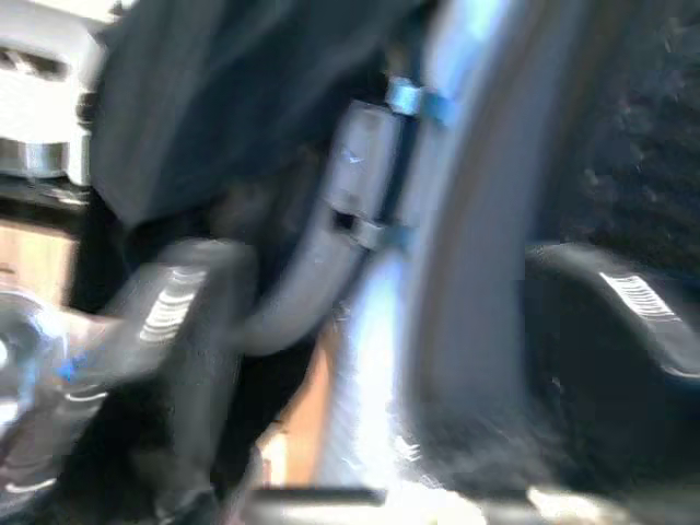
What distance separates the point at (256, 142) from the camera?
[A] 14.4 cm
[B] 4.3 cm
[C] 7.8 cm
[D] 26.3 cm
D
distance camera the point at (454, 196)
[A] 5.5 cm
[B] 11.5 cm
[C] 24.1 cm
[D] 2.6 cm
C
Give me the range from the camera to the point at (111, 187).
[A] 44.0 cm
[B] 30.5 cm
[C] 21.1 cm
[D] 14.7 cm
B
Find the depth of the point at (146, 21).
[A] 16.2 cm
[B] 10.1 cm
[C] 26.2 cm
C
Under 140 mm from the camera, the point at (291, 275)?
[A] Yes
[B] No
B
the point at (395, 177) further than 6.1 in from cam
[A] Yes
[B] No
A
